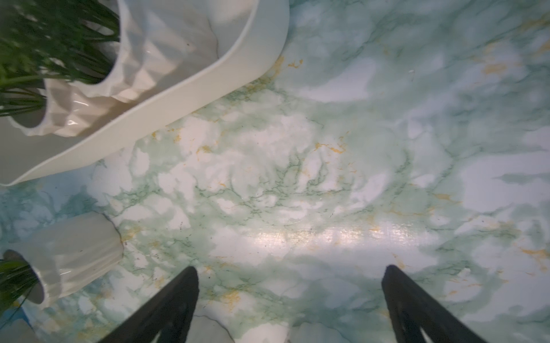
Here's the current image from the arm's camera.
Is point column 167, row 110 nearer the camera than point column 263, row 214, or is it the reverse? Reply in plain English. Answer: That's point column 167, row 110.
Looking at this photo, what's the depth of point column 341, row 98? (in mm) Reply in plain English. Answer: Roughly 167mm.
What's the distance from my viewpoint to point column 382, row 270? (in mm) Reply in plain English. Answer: Depth: 190mm.
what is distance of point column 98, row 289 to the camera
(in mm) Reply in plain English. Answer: It's about 320mm away.
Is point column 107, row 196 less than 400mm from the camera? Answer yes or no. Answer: Yes.
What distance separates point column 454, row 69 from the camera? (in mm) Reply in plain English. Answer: The depth is 144mm.
